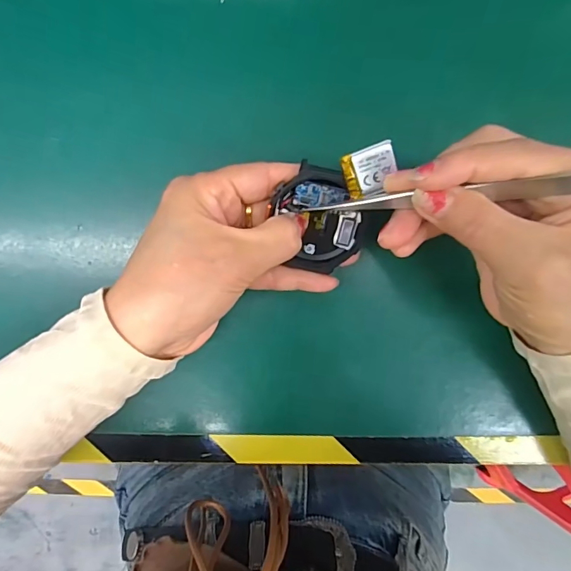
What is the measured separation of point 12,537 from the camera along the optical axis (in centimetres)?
99.2

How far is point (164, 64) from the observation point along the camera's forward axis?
32.2 centimetres

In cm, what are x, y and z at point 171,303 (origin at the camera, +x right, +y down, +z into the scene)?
(-4.8, 0.8, 17.9)

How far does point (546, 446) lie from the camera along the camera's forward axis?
282 mm

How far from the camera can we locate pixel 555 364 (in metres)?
0.213

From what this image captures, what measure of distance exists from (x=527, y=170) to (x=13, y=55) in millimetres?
292

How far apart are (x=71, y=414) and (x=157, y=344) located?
2.27 inches

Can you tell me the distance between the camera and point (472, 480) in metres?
1.058

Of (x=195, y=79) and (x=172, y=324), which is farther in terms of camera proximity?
(x=195, y=79)

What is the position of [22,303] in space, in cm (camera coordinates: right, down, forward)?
(-15.0, 1.1, 24.2)

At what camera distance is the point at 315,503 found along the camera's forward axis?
14.10 inches

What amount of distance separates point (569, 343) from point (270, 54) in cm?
28.6

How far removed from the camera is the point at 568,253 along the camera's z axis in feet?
0.576

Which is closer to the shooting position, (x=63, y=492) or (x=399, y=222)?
(x=399, y=222)

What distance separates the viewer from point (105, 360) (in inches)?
7.06

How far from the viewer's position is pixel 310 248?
23.0 cm

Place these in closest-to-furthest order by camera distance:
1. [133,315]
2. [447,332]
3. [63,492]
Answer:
[133,315] < [447,332] < [63,492]

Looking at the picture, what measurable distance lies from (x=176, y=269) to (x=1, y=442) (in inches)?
4.49

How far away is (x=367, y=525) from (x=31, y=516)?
1.000 meters

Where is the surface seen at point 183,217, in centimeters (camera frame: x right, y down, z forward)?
(-4.5, -3.0, 19.0)

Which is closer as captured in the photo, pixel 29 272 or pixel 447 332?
pixel 29 272

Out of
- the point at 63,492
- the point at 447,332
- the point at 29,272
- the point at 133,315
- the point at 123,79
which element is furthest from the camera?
the point at 63,492

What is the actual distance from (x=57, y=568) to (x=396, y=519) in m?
1.024
